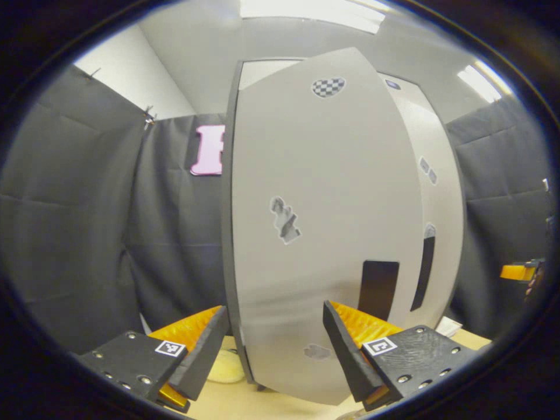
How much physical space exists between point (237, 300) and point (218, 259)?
0.539m

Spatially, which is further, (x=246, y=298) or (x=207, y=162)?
(x=207, y=162)

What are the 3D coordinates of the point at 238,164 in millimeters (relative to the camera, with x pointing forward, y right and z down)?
(298, -69, -87)

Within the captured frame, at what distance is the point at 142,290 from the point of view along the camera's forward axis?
642 millimetres

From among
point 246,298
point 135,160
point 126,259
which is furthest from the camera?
point 135,160

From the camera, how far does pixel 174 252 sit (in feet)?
2.418

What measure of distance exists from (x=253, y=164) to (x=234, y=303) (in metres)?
0.269

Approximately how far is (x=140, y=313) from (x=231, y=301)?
77.6 centimetres

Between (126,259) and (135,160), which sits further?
(135,160)

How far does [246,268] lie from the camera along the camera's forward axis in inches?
10.94

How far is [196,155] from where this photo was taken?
0.849 meters

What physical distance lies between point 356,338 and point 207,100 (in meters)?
2.841

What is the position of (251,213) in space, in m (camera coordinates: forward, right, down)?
(0.279, -0.044, 0.005)

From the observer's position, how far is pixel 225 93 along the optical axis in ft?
6.313

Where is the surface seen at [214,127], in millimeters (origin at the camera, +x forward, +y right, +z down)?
(882, -350, -513)

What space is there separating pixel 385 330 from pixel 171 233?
0.879m

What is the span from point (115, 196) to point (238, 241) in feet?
2.606

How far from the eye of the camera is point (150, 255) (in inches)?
27.53

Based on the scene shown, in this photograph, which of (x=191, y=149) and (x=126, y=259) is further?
(x=191, y=149)

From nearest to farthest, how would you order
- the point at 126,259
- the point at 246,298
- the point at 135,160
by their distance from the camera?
the point at 246,298, the point at 126,259, the point at 135,160

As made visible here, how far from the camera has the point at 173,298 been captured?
2.252 ft

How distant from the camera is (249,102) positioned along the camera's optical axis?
29.6cm

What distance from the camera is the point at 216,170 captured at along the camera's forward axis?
851mm
